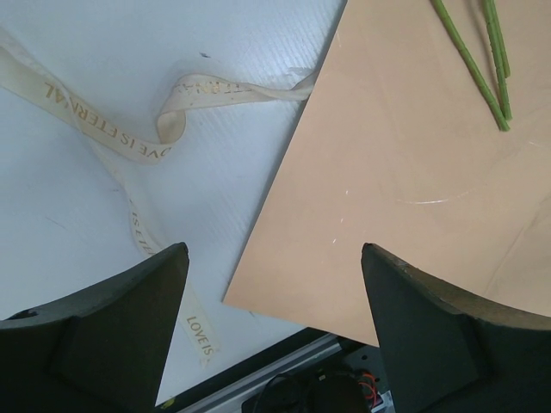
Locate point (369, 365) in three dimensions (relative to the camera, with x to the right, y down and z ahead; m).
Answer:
(0.105, 0.173, 0.376)

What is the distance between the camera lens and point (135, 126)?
260mm

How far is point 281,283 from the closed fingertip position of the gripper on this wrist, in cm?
18.9

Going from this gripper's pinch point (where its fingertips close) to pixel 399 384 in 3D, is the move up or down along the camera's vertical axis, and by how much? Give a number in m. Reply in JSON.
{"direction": "down", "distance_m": 0.037}

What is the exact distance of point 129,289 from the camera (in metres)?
0.092

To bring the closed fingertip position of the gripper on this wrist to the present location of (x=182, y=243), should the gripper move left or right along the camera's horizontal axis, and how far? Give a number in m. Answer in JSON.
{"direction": "left", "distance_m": 0.039}

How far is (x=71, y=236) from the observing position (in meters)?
0.282

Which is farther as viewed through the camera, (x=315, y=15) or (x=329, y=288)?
(x=329, y=288)

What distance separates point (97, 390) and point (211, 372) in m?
0.313

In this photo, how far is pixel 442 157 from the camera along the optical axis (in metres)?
0.309

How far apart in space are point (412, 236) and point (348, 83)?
6.38 inches

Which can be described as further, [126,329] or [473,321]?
[126,329]

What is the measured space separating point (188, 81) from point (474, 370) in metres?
0.246

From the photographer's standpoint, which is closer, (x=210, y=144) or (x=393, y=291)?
(x=393, y=291)

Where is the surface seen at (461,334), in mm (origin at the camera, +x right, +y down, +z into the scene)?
(38, 25, 68)

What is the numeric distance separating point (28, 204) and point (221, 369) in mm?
242

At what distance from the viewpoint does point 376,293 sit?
0.416ft

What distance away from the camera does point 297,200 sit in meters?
0.302

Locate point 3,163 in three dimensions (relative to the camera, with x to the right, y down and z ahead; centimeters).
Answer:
(-20.9, -3.6, 25.4)

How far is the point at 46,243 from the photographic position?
28.1cm

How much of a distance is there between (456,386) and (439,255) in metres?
0.308

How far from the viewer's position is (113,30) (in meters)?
0.235

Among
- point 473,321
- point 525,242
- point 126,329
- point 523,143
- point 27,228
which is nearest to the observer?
point 473,321

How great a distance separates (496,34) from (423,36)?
0.062 metres

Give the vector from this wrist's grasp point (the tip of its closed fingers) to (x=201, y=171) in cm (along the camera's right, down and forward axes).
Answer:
(-6.0, -5.0, 13.1)

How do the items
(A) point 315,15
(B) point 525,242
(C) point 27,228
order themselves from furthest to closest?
(B) point 525,242 → (C) point 27,228 → (A) point 315,15

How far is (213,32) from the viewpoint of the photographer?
0.245 metres
